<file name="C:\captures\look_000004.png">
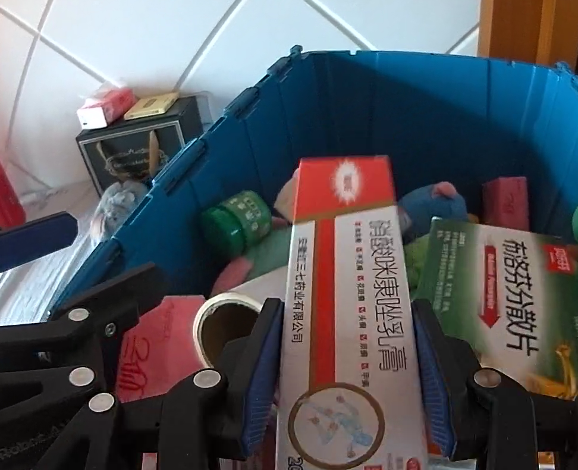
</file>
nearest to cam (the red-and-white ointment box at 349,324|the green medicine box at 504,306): red-and-white ointment box
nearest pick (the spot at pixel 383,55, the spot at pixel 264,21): spot at pixel 383,55
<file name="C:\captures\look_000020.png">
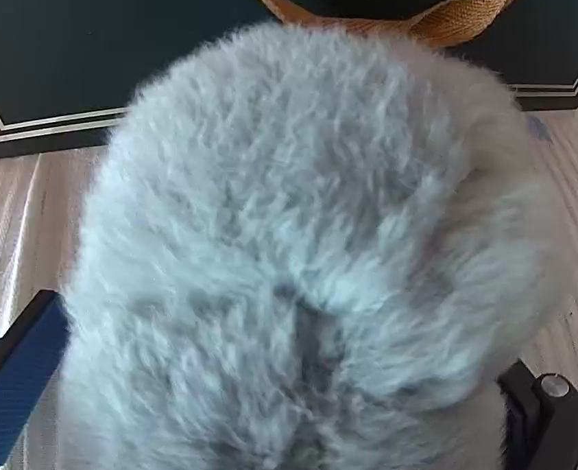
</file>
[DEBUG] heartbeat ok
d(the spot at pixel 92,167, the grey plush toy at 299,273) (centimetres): 11.0
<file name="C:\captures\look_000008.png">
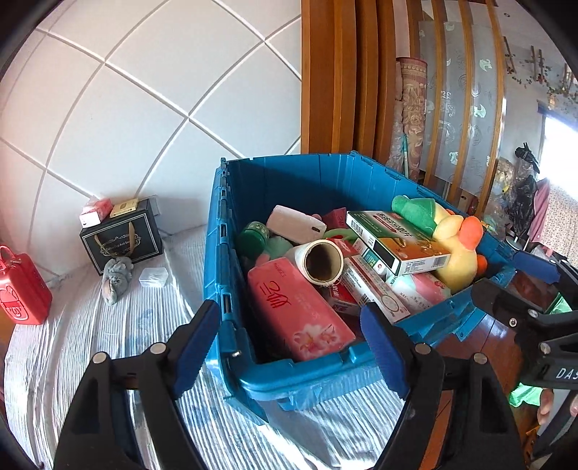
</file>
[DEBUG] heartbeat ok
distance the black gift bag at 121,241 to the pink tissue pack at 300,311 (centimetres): 69.0
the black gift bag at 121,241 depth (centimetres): 58.1
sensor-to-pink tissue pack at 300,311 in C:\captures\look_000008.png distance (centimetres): 18.4
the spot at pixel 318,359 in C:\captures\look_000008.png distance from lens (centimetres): 13.2
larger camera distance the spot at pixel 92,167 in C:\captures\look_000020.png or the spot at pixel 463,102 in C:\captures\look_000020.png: spot at pixel 92,167 in C:\captures\look_000020.png
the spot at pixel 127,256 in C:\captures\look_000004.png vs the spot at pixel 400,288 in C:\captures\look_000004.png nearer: spot at pixel 400,288 in C:\captures\look_000004.png
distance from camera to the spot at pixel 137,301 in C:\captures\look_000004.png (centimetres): 12.7
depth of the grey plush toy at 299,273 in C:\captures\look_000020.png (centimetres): 5.1
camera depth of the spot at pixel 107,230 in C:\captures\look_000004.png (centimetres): 67.3
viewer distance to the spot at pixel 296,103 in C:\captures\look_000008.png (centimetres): 77.8
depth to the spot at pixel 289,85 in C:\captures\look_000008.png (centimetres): 72.5
